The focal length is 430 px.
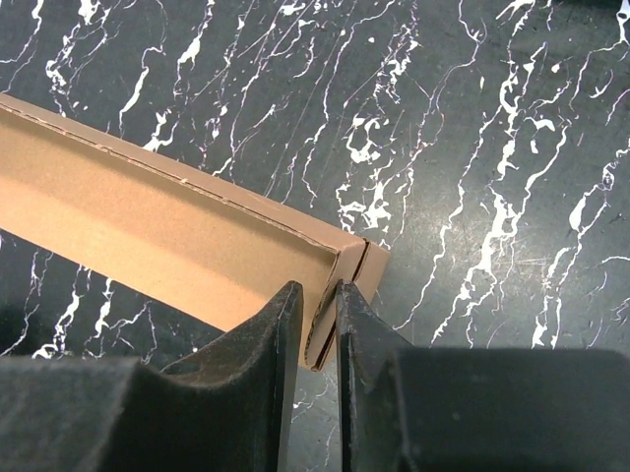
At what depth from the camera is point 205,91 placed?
0.401 metres

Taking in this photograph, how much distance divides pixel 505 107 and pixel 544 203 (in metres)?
0.085

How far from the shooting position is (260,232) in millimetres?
183

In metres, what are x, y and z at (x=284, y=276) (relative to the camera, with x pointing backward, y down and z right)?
(-0.181, 0.017, -0.012)

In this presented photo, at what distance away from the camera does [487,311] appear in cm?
33.6

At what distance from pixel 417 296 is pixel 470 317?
0.147ft

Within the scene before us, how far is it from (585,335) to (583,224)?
88 mm

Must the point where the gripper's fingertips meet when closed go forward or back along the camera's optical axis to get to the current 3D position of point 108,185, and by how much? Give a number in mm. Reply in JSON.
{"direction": "forward", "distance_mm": 50}

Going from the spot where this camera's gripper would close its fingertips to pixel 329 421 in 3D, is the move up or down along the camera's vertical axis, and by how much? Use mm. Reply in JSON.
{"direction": "down", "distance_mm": 137}

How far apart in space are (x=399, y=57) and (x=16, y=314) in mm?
434

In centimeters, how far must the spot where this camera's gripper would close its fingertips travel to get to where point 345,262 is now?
3.2

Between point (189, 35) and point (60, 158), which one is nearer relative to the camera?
point (60, 158)

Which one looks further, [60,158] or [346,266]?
[60,158]

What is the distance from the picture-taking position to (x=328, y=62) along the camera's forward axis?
1.244ft

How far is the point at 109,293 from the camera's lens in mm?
407

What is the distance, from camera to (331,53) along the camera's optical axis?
1.244ft

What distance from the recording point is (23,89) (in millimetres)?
443

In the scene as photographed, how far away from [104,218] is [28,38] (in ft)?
1.204

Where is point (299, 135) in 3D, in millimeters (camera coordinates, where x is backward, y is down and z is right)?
(-380, -89, -13)

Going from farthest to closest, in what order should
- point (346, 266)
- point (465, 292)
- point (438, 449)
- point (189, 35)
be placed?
point (189, 35) > point (465, 292) > point (346, 266) > point (438, 449)

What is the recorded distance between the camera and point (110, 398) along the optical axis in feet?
0.105

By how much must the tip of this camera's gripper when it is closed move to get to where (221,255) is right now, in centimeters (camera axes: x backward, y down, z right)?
(-3.8, -1.1, -4.1)

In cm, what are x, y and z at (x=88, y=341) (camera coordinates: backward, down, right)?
(-40.8, 9.9, -21.2)

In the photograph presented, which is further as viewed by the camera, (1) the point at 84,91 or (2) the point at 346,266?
(1) the point at 84,91

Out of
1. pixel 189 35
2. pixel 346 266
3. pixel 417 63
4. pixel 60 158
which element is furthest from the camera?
pixel 189 35

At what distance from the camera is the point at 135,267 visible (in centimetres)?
19.9

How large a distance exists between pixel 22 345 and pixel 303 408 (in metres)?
0.282
